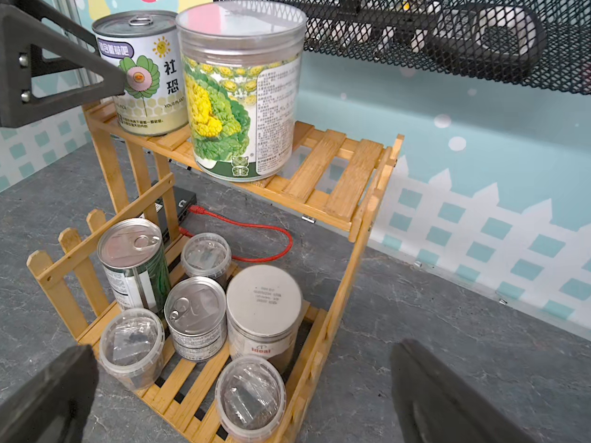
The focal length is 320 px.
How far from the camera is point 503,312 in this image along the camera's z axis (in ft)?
1.801

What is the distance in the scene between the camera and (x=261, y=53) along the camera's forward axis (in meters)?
0.178

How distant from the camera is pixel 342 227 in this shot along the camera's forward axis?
23.1 centimetres

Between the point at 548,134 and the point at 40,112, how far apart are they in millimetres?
554

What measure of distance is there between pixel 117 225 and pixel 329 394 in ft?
1.090

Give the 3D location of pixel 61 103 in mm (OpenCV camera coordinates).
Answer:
(-167, -78, 194)

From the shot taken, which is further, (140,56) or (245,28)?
(140,56)

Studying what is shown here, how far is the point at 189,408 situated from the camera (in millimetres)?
366

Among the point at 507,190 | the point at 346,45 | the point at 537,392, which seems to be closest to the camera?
the point at 346,45

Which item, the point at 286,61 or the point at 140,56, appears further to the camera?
the point at 140,56

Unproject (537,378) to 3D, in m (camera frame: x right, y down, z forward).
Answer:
(0.302, 0.183, 0.485)

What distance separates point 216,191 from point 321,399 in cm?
40.5

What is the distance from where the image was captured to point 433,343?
1.621ft

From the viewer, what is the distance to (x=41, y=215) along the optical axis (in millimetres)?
547

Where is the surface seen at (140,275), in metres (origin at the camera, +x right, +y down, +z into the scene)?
(-0.182, 0.059, 0.351)

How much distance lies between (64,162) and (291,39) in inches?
28.47

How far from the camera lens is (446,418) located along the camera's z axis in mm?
84

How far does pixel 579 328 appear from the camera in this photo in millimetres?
576

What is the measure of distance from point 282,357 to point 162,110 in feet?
0.921

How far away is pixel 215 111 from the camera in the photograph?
0.645 ft

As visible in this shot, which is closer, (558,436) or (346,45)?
(346,45)

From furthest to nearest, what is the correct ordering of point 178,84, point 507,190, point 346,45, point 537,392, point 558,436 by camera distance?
point 507,190 → point 537,392 → point 558,436 → point 346,45 → point 178,84

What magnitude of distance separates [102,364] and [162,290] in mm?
102
